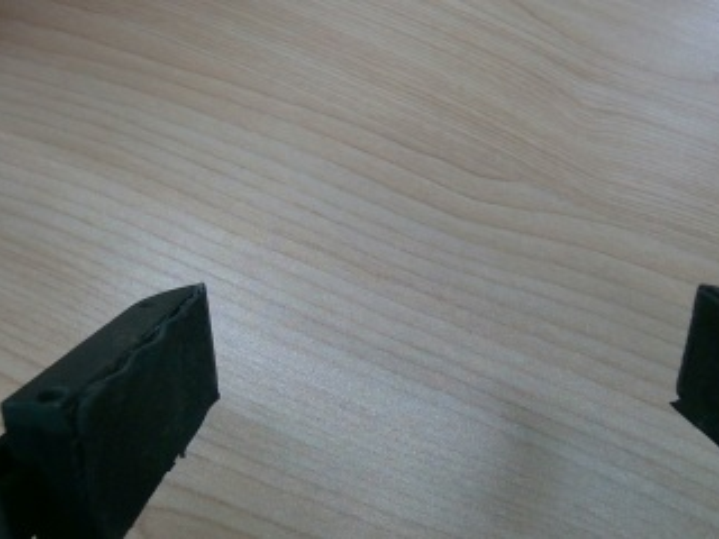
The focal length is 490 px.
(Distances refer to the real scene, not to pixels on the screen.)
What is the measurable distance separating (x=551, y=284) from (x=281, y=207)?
0.089 meters

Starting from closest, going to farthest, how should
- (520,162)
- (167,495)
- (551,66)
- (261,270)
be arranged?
(167,495) < (261,270) < (520,162) < (551,66)

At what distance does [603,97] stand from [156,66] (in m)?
0.170

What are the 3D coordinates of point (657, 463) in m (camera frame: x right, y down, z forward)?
(0.082, 0.054, 0.127)

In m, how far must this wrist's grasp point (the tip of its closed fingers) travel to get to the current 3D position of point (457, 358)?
0.035

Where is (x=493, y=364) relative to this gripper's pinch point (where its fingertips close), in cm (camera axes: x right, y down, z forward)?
(2.0, 2.1, 2.7)

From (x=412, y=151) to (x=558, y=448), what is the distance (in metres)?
0.105

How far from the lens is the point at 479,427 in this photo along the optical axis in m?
0.130

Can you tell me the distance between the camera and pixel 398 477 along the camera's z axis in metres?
0.124

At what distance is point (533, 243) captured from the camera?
15.6 cm

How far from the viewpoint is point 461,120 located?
17.7 centimetres

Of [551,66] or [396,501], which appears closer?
[396,501]

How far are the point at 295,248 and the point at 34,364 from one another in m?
0.074

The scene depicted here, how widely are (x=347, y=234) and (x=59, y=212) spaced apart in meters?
0.086

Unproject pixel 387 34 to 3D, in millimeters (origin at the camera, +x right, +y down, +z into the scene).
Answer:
(12, -94, 194)

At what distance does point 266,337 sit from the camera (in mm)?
139

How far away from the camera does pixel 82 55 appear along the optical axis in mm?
182

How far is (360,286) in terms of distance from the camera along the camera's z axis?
14.7 cm

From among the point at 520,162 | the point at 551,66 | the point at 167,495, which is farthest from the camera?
the point at 551,66

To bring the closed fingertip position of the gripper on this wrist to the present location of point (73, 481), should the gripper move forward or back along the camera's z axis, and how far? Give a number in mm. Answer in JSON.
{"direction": "back", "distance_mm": 50}

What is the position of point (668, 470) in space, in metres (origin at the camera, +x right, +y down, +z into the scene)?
(0.085, 0.055, 0.126)

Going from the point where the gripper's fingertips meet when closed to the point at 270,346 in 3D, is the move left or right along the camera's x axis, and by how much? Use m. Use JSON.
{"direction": "left", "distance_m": 0.043}

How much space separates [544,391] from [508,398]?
0.036ft

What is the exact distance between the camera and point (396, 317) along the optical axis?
143 mm

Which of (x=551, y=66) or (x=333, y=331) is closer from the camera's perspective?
(x=333, y=331)

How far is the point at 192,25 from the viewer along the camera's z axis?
7.52 inches

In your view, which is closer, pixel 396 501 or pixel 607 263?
pixel 396 501
